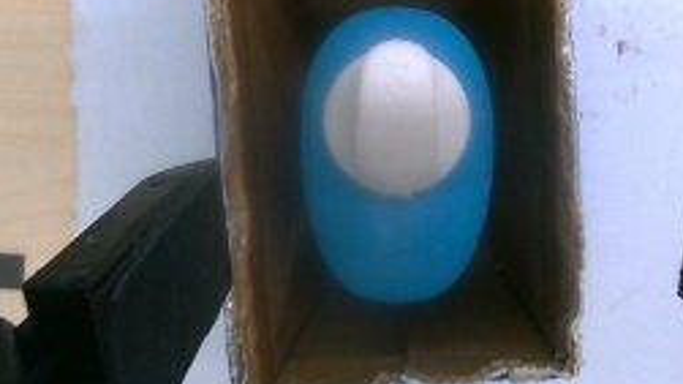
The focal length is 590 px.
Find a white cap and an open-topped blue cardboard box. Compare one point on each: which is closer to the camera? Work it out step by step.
White cap: at (398, 175), depth ≈ 13.2 cm
Open-topped blue cardboard box: at (551, 99), depth ≈ 17.0 cm
Compare the depths: 13.2 < 17.0
Closer to the camera: white cap
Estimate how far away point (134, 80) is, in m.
0.34
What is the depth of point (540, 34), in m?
0.18
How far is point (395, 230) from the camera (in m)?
0.15
